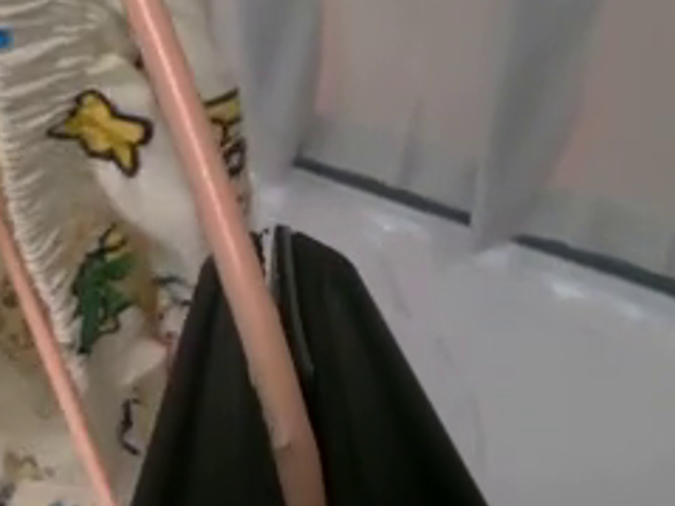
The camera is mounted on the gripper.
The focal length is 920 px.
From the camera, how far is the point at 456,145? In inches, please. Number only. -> 58.9
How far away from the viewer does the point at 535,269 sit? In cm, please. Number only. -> 152.0
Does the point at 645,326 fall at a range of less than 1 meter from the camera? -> nope
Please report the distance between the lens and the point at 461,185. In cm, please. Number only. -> 152.7
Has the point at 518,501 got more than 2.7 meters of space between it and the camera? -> nope
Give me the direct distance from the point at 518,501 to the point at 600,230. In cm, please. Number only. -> 46.1
